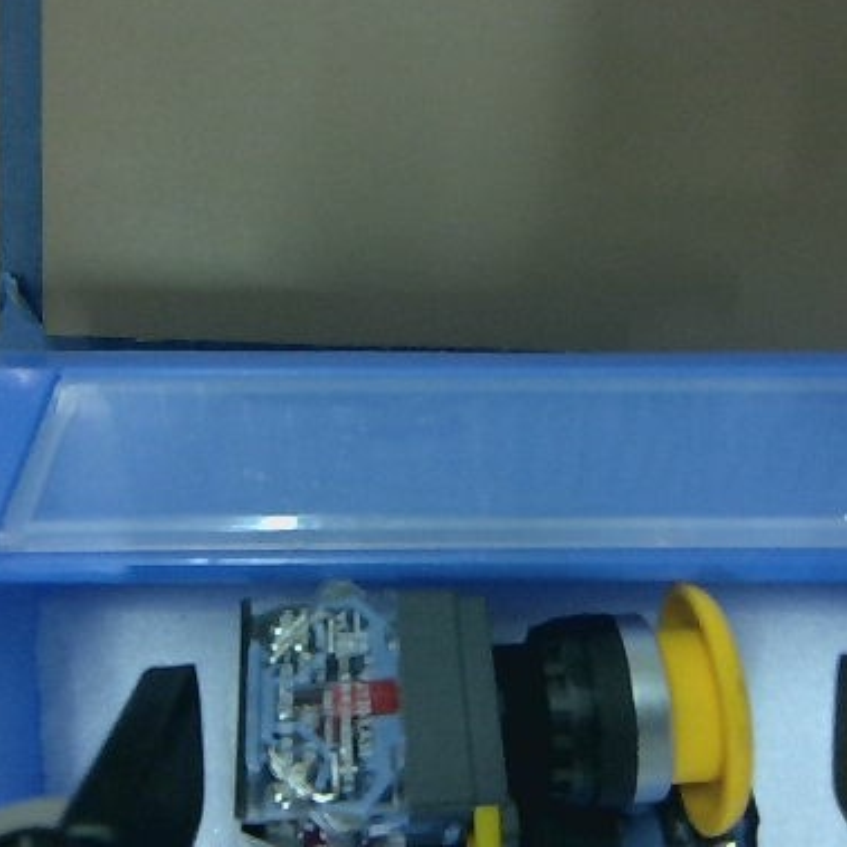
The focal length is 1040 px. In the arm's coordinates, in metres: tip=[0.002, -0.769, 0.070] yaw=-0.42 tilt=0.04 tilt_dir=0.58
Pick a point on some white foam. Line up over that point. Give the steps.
White foam: at (101, 635)
Going straight down, the gripper lands at: (506, 673)
Error right in the picture ≈ -0.076 m
Error up in the picture ≈ -0.008 m (measured parallel to the ground, though from here the point appears above the landing spot)
Picture right, in the arm's axes = (cos(yaw), sin(yaw)) = (cos(-0.42), sin(-0.42)) = (0.913, -0.408)
Picture up, in the arm's axes = (-sin(yaw), cos(yaw)) = (0.408, 0.913)
Move = error right × picture right + error up × picture up = -0.076 × (0.913, -0.408) + (-0.008) × (0.408, 0.913) = (-0.073, 0.024) m
New position = tip + move = (0.002, -0.769) + (-0.073, 0.024) = (-0.071, -0.745) m
Distance to move = √((-0.073)² + 0.024²) = 0.077 m
Lined up before the move (within 0.02 m)? 0.077 ≥ 0.02, so no
